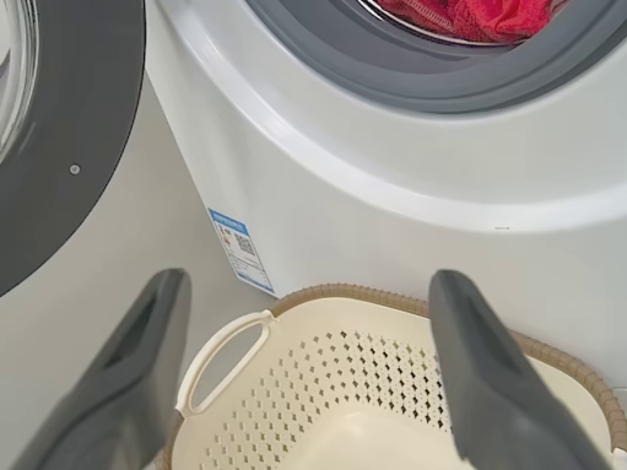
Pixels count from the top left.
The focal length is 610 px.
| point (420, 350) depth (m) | 0.487 |
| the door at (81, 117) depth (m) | 0.452 |
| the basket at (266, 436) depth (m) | 0.520 |
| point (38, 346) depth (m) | 0.728 |
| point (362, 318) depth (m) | 0.513 |
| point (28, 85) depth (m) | 0.418 |
